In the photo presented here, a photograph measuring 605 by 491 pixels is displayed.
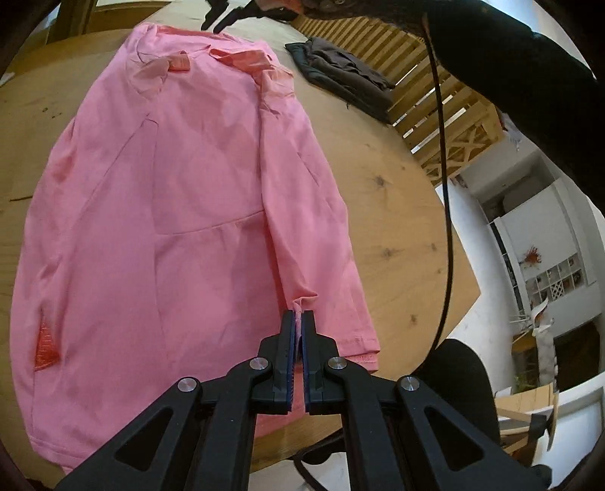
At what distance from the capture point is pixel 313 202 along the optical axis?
0.166m

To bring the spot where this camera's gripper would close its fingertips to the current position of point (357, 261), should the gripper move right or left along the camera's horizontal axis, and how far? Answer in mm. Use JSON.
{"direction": "right", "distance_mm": 54}

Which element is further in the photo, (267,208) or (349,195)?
(349,195)

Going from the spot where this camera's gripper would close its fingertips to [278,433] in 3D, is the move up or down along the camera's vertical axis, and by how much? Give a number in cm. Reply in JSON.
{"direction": "down", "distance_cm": 7.6}

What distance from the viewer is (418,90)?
1.484ft

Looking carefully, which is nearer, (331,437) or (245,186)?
(331,437)

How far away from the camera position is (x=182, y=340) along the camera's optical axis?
0.107 m

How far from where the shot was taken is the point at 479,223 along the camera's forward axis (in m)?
2.585

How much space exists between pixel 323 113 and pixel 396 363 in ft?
1.137

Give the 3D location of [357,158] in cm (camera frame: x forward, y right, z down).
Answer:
(29.4, 8.2, -13.3)

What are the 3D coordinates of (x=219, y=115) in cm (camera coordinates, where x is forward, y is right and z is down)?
(19.3, -7.9, -14.0)

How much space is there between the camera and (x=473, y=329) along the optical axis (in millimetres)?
1310

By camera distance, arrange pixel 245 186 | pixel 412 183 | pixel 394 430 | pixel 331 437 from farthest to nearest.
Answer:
1. pixel 412 183
2. pixel 245 186
3. pixel 331 437
4. pixel 394 430

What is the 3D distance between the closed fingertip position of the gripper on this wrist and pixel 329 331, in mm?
25

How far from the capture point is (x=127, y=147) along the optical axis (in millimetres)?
129

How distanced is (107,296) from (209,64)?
33.0cm

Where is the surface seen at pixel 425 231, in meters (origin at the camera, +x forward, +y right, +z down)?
(0.313, 0.192, -0.036)

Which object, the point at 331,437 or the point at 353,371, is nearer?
the point at 353,371

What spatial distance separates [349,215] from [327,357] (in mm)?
171

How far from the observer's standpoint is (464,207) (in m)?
2.417

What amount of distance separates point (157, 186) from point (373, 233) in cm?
20.3

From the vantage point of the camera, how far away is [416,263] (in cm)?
26.1

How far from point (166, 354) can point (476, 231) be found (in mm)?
3224

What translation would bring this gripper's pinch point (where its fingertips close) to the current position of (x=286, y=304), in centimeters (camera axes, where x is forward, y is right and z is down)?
(1.6, -0.7, -0.3)

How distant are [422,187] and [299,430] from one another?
1.456 ft

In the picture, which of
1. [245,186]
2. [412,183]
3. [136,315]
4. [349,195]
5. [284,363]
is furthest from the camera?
[412,183]

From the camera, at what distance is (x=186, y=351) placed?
105mm
